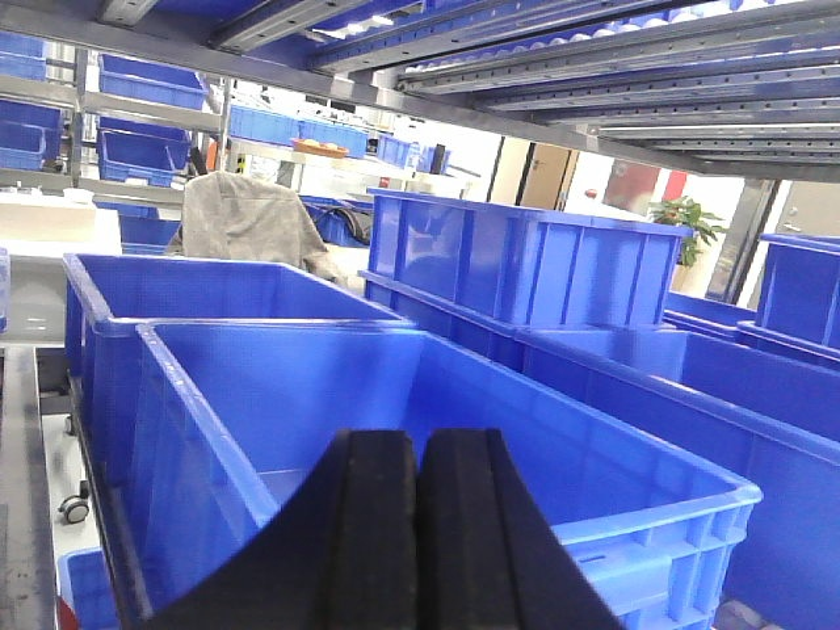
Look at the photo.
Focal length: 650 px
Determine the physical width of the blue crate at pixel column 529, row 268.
15.0 cm
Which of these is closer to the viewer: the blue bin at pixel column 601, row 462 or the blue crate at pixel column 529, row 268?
the blue bin
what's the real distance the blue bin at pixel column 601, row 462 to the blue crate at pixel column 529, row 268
39.2 cm
